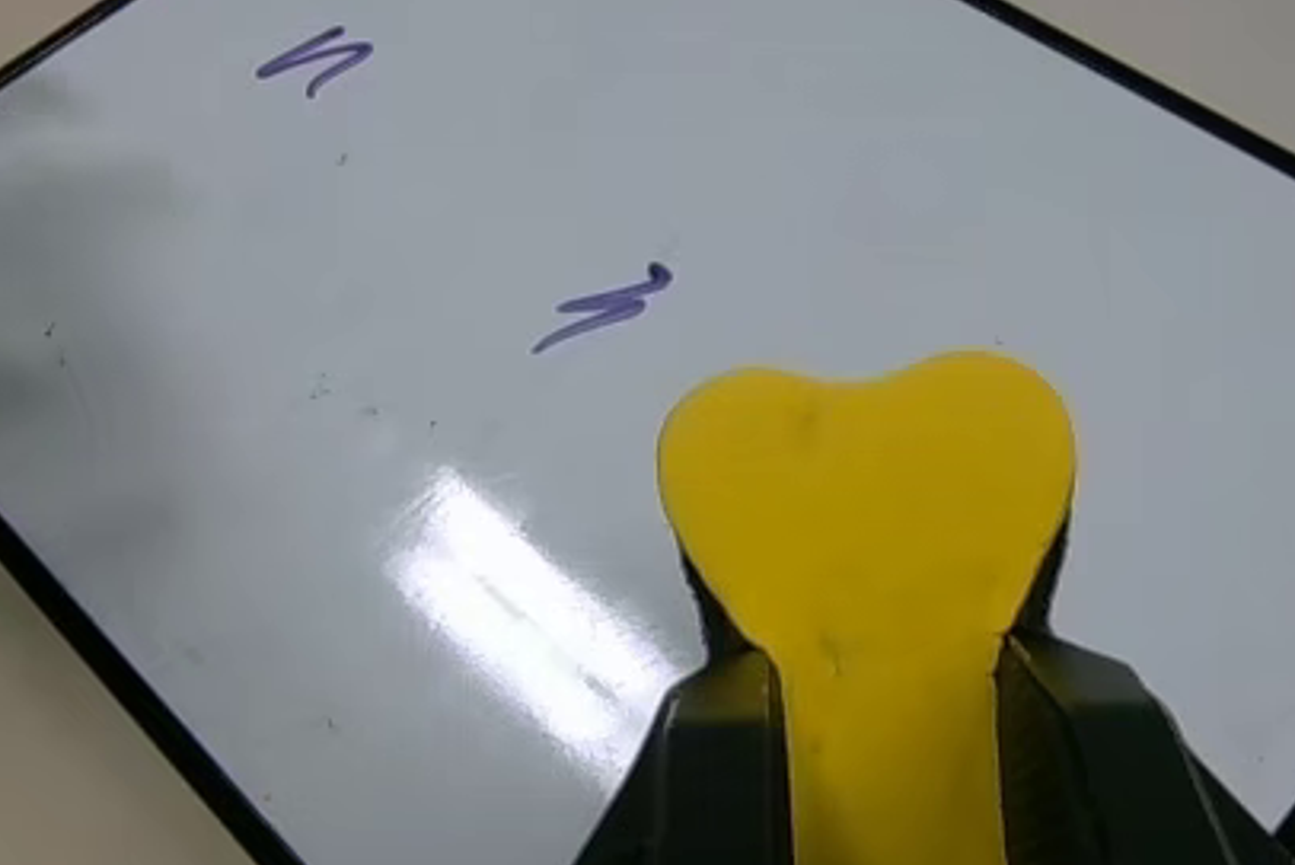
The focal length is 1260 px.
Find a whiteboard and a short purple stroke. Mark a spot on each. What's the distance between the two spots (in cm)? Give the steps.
Whiteboard: at (218, 304), depth ~ 22.4 cm
Short purple stroke: at (614, 304), depth ~ 22.0 cm
Difference across the image ~ 7.2 cm
Depth difference = 22.4 - 22.0 = 0.4 cm
Straight-line distance = sqrt(difference across the image**2 + depth difference**2) = sqrt(7.2**2 + 0.4**2) = 7.2 cm
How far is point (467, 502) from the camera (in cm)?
20.2
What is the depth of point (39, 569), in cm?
20.1
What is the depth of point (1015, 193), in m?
0.223
